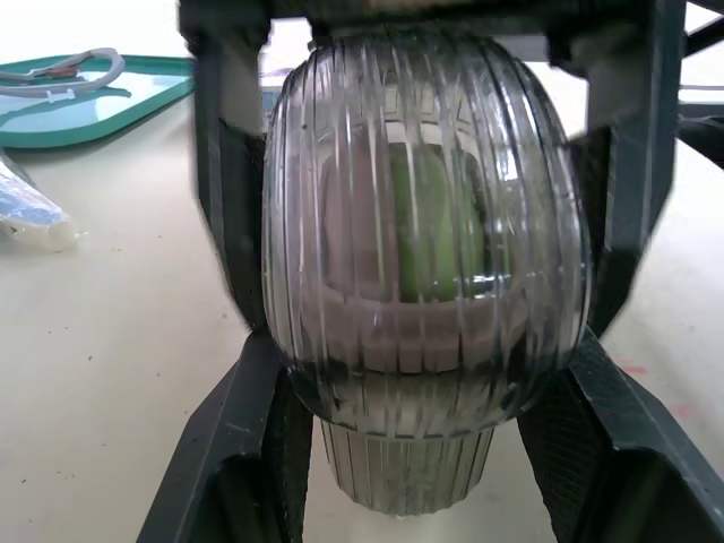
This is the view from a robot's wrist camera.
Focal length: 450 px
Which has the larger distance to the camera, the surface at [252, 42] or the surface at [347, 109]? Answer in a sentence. The more distant is the surface at [252, 42].
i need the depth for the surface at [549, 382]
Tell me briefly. Roughly 6.6 centimetres.
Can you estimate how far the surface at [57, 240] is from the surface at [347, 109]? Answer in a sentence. They're about 22.4 centimetres apart.
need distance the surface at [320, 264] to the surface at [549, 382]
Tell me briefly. Just about 3.8 centimetres.
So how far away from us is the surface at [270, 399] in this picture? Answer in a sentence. I'd say 6.7 centimetres.
